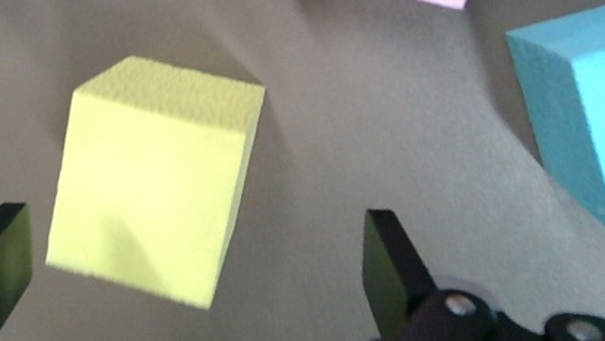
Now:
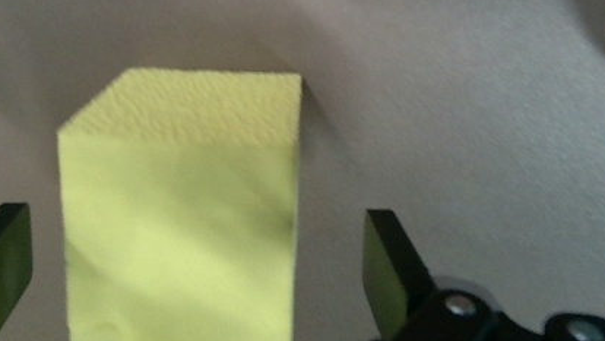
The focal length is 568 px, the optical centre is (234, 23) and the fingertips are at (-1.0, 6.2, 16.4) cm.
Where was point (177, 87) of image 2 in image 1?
[166, 77]
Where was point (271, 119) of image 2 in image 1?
[233, 114]
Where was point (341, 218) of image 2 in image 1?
[275, 209]
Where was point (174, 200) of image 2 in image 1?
[149, 159]
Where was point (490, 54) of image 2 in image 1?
[414, 100]
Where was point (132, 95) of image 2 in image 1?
[130, 76]
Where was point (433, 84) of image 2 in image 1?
[366, 115]
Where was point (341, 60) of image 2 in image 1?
[298, 82]
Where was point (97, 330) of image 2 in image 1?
[69, 248]
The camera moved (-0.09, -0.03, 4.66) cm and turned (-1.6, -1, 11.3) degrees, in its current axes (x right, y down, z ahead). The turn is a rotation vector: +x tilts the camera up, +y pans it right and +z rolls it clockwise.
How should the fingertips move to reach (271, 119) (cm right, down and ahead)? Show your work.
Match in image 1: (233, 114)
Lens distortion: small
Corrected for the turn = (233, 114) rotated by (1.6, 1, -11.3) degrees = (259, 95)
Parallax in y = 95 - 119 = -24 px
Pixels from centre = 95 - 23 = 72 px
Depth = (focal length * move down - pixels from centre * move ahead) / parallax = (568 * (-0.03) - 72 * 4.66) / (-24) = (-17.04 - 335.52) / (-24) = -352.56 / (-24) = 14.7 cm
Right of the camera = (x - centre x) * depth / focal length = (271 - 234) * 14.7 / 568 = 1.0 cm
Down from the camera = (y - centre y) * depth / focal length = (119 - 23) * 14.7 / 568 = 2.5 cm
From the fingertips = (right, down, depth) - fingertips = (1.0, 2.5, 14.7) - (-1.0, 6.2, 16.4) = (2.0, -3.7, -1.7) cm
Is that point where the fingertips would close? no
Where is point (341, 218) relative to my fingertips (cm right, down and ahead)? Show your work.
Match in image 1: (275, 209)
Lens distortion: small
Corrected for the turn = (275, 209) rotated by (1.6, 1, -11.3) degrees = (318, 180)
Parallax in y = 180 - 218 = -38 px
Pixels from centre = 180 - 23 = 157 px
Depth = (focal length * move down - pixels from centre * move ahead) / parallax = (568 * (-0.03) - 157 * 4.66) / (-38) = (-17.04 - 731.62) / (-38) = -748.66 / (-38) = 19.7 cm
Right of the camera = (x - centre x) * depth / focal length = (341 - 234) * 19.7 / 568 = 3.7 cm
Down from the camera = (y - centre y) * depth / focal length = (218 - 23) * 19.7 / 568 = 6.8 cm
From the fingertips = (right, down, depth) - fingertips = (3.7, 6.8, 19.7) - (-1.0, 6.2, 16.4) = (4.7, 0.6, 3.3) cm
Is that point where the fingertips would close? no
